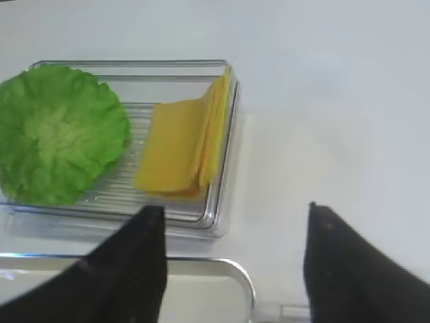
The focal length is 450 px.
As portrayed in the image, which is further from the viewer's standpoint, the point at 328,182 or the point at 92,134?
the point at 92,134

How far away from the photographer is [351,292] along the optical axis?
79mm

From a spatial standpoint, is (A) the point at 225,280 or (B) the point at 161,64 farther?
(B) the point at 161,64

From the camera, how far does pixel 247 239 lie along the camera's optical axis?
376 millimetres

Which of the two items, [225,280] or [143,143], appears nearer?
[225,280]

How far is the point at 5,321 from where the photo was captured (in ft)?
0.213

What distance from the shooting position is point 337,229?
101mm

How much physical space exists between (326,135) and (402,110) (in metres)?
0.068

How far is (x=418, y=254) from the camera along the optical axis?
1.095ft

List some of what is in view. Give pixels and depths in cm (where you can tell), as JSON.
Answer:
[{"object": "clear bin", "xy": [220, 188]}, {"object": "fanned yellow cheese slices", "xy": [184, 138], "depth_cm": 37.9}, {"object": "bunched green leaves", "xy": [56, 133], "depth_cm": 40.5}]

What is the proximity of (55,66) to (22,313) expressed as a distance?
37.0 centimetres

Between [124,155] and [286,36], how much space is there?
0.199m

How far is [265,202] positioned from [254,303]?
3.50 inches

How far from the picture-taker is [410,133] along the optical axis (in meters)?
0.370

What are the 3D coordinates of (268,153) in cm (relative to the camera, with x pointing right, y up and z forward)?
(4.8, 0.7, 40.0)

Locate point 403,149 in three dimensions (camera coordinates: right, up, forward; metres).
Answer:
(0.157, 0.010, 0.366)

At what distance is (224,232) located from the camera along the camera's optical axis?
38.1 centimetres

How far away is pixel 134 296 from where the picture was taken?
0.092m
